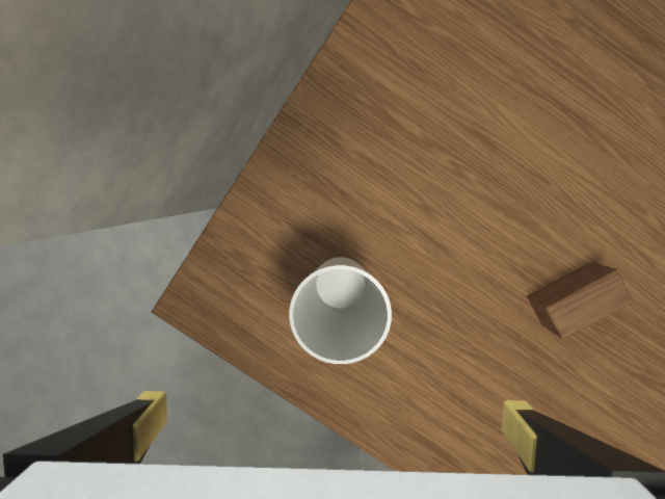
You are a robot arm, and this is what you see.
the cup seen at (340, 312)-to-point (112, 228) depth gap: 762 millimeters
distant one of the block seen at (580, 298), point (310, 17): point (310, 17)
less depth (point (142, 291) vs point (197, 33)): point (197, 33)
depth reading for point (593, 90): 420 millimeters
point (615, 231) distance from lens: 440 millimeters
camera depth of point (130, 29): 398 millimeters
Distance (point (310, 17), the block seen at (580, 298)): 749 millimeters
